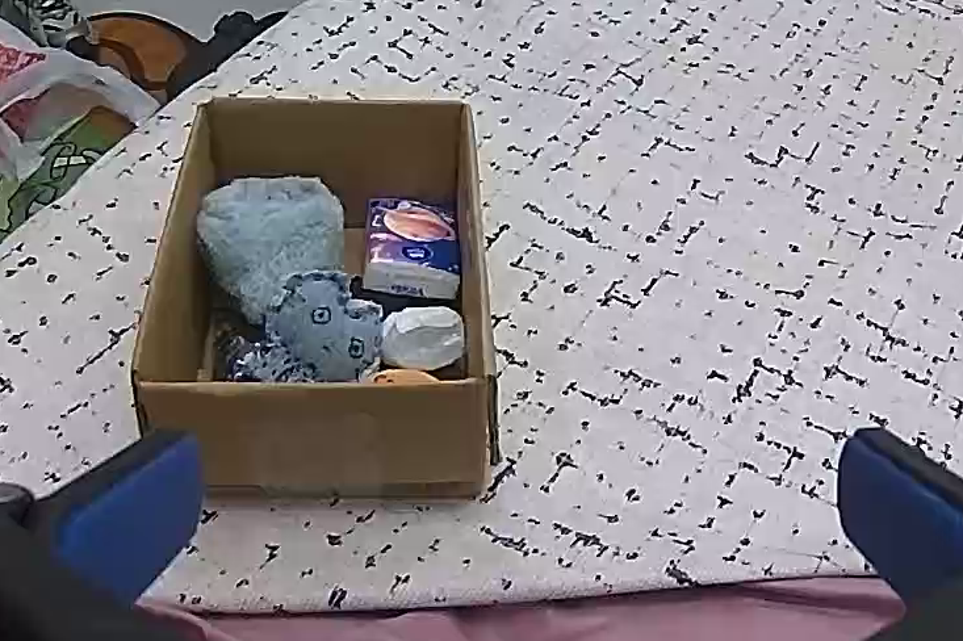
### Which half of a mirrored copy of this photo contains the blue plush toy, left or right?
right

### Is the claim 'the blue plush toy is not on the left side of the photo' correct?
no

